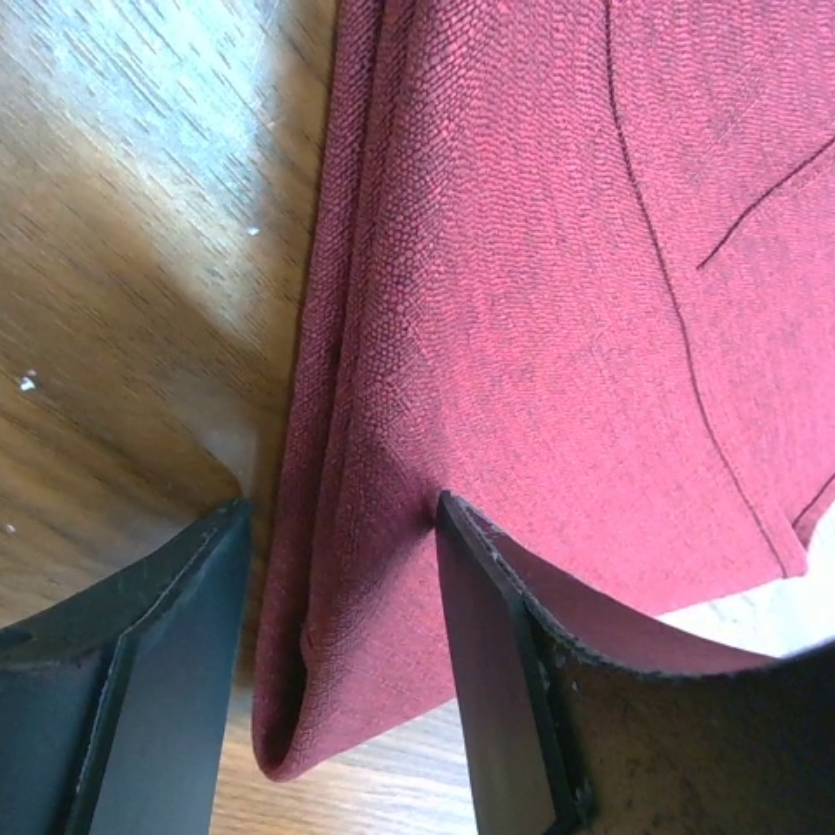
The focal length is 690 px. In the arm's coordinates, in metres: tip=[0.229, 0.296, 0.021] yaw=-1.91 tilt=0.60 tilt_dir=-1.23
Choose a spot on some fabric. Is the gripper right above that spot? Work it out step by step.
Fabric: at (595, 312)
Going straight down, the gripper lands at: (338, 510)
Gap right in the picture ≈ 0.071 m
Gap up in the picture ≈ 0.033 m
Picture right, in the arm's axes = (cos(yaw), sin(yaw)) = (cos(-1.91), sin(-1.91)) = (-0.333, -0.943)
Picture up, in the arm's axes = (-sin(yaw), cos(yaw)) = (0.943, -0.333)
Move = gap right · picture right + gap up · picture up = 0.071 · (-0.333, -0.943) + 0.033 · (0.943, -0.333) = (0.007, -0.078) m
Goal = tip + move = (0.229, 0.296) + (0.007, -0.078) = (0.236, 0.218) m
Distance to move = √(0.007² + (-0.078)²) = 0.078 m
Lined up (within 0.02 m)? 0.078 ≥ 0.02, so no
